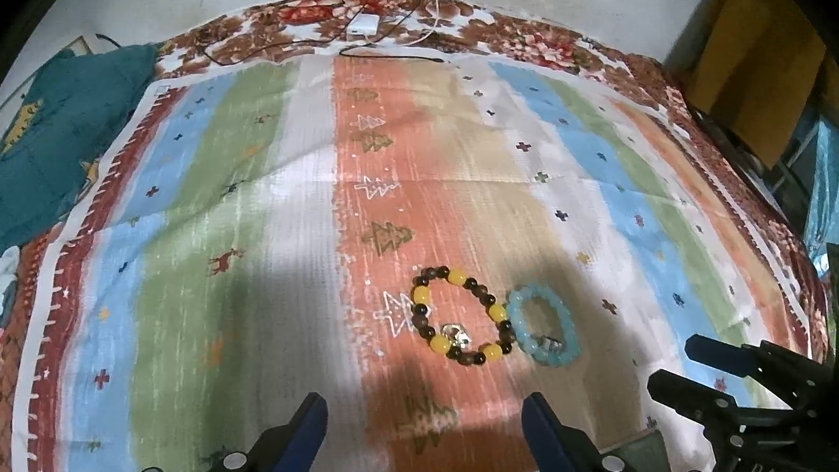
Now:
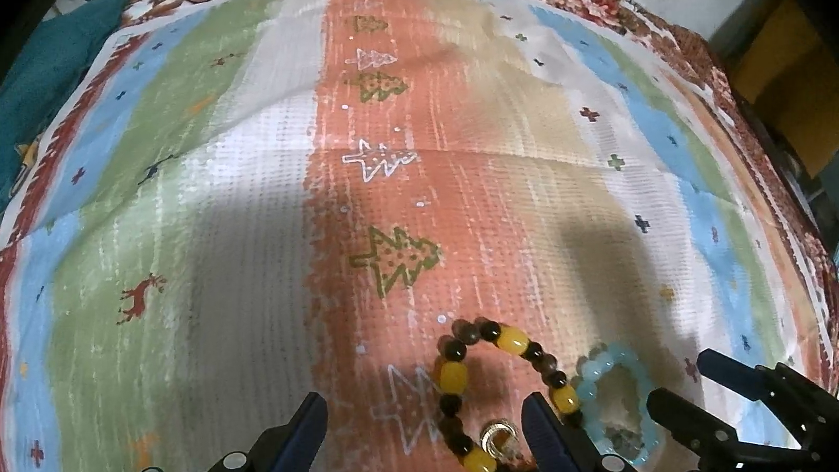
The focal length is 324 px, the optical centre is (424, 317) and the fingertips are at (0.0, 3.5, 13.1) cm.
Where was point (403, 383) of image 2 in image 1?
[392, 301]
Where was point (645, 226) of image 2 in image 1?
[565, 216]
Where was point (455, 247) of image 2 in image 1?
[421, 230]
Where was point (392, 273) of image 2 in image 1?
[385, 244]
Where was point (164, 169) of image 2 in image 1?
[241, 187]
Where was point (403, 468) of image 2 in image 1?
[392, 344]
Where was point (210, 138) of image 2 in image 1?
[271, 171]
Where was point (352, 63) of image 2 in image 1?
[355, 125]
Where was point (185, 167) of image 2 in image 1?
[256, 187]
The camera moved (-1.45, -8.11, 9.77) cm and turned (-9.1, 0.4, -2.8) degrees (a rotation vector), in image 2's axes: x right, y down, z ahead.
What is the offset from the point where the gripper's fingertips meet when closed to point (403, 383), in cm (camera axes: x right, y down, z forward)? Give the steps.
Same point in image 1: (392, 301)
Lens distortion: small
Corrected for the turn = (392, 301) rotated by (9.1, -0.4, 2.8) degrees = (391, 247)
Shift in y = 247 - 383 = -136 px
Pixels from centre = 247 - 317 = -70 px
Depth = (focal length × move down - pixels from centre × move ahead) / shift = (324 × (-8.11) - (-70) × 9.77) / (-136) = (-2627.64 - (-683.9)) / (-136) = -1943.74 / (-136) = 14.3 cm
Right of the camera = (x - centre x) × depth / focal length = (403 - 424) × 14.3 / 324 = -0.9 cm
Down from the camera = (y - centre y) × depth / focal length = (383 - 317) × 14.3 / 324 = 2.9 cm
From the fingertips = (right, down, depth) - fingertips = (-0.9, 2.9, 14.3) - (0.0, 3.5, 13.1) = (-0.9, -0.6, 1.2) cm
Is that point where the fingertips would close? maybe
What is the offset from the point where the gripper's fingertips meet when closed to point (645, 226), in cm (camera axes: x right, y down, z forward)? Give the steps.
Same point in image 1: (565, 216)
Lens distortion: too large to triangulate
Depth ≈ 19.9 cm
Right of the camera ≈ 17.0 cm
Down from the camera ≈ -7.0 cm
From the fingertips = (right, down, depth) - fingertips = (17.0, -7.0, 19.9) - (0.0, 3.5, 13.1) = (17.0, -10.5, 6.8) cm
Is that point where the fingertips would close? no
